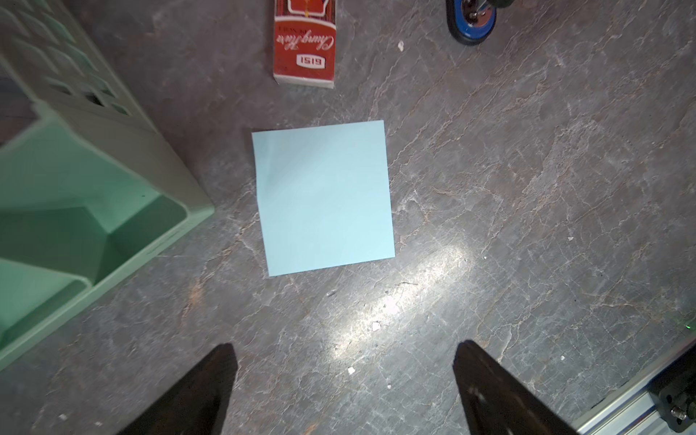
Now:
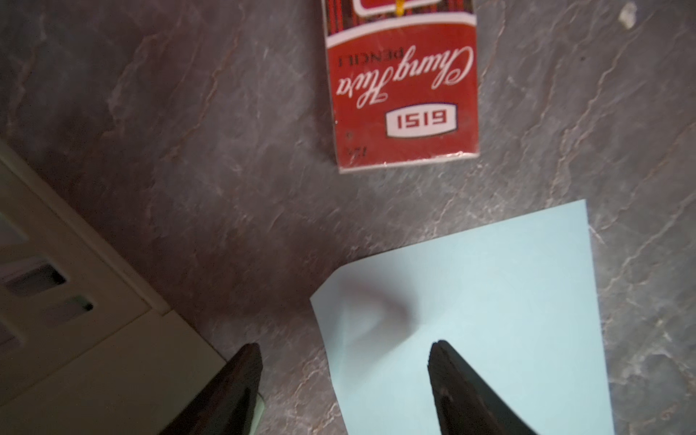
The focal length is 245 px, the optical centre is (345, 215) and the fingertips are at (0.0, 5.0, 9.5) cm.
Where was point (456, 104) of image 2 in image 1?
[325, 58]
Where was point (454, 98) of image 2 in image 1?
[325, 55]
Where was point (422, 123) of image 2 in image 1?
[311, 62]
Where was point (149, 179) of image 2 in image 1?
[169, 64]
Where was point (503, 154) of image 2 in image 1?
[350, 92]
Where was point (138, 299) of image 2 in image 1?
[149, 126]
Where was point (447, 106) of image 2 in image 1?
[321, 58]
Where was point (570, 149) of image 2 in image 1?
[378, 96]
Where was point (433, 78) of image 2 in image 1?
[317, 45]
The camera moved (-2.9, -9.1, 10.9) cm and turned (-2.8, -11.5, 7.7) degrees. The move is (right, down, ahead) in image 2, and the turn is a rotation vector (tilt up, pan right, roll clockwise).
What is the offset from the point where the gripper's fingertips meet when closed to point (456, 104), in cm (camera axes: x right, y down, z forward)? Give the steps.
Same point in image 1: (325, 58)
Lens distortion: small
With the camera's turn undone = (325, 58) rotated by (2.8, 11.5, -7.7) degrees = (352, 42)
Shift in x = 352 - 456 = -104 px
Pixels from centre = 352 - 345 = 7 px
Depth = (focal length * move right - pixels from centre * move ahead) / shift = (245 * (-2.9) - 7 * 10.9) / (-104) = (-710.5 - 76.3) / (-104) = -786.8 / (-104) = 7.6 cm
Right of the camera: about 3.4 cm
Down from the camera: about -3.2 cm
Offset = (right, down, depth) - fingertips = (3.4, -3.2, 7.6) - (0.0, 5.0, 9.5) = (3.4, -8.2, -1.9) cm
If I closed now, would that point be between the fingertips? no
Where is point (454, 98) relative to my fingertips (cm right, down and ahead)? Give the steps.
Same point in image 1: (325, 55)
Lens distortion: small
With the camera's turn undone = (325, 55) rotated by (2.8, 11.5, -7.7) degrees = (352, 39)
Shift in x = 352 - 454 = -102 px
Pixels from centre = 352 - 345 = 7 px
Depth = (focal length * move right - pixels from centre * move ahead) / shift = (245 * (-2.9) - 7 * 10.9) / (-102) = (-710.5 - 76.3) / (-102) = -786.8 / (-102) = 7.7 cm
Right of the camera: about 3.4 cm
Down from the camera: about -3.5 cm
Offset = (right, down, depth) - fingertips = (3.4, -3.5, 7.7) - (0.0, 5.0, 9.5) = (3.4, -8.5, -1.8) cm
If I closed now, would that point be between the fingertips? no
